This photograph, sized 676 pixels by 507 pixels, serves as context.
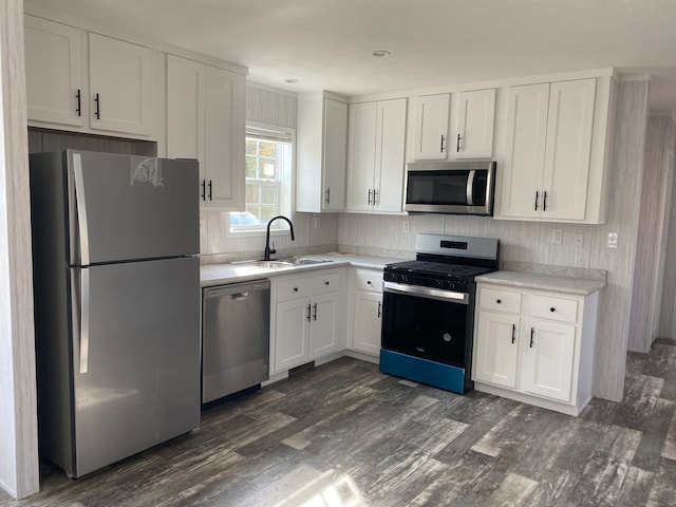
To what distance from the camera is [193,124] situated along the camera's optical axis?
138 inches

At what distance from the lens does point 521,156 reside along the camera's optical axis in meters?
3.87

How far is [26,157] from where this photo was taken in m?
2.32

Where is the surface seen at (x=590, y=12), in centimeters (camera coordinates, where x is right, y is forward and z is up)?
(120, 248, 115)

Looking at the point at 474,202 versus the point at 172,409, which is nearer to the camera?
the point at 172,409

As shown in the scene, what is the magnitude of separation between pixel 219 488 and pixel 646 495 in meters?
2.12

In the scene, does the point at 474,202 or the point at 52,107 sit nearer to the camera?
the point at 52,107

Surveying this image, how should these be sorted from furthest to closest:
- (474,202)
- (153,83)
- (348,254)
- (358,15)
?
1. (348,254)
2. (474,202)
3. (153,83)
4. (358,15)

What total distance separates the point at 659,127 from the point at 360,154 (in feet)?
9.32

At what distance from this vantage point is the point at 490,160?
4008 mm

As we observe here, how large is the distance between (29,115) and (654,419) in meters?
4.25

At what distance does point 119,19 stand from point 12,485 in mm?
2410

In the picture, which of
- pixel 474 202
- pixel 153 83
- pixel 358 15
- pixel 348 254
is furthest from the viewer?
pixel 348 254

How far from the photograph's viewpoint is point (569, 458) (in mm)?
2953

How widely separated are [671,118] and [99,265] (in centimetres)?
502

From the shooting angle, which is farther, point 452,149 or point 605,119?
point 452,149

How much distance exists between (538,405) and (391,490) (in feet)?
5.30

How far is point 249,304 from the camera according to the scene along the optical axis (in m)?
3.57

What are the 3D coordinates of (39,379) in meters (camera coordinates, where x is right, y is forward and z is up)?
(-1.52, 2.65, -0.64)

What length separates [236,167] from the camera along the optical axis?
382 cm

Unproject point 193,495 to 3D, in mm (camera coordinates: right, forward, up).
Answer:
(-682, 2463, -1147)

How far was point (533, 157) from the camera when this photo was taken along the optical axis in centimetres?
382

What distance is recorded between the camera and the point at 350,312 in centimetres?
457
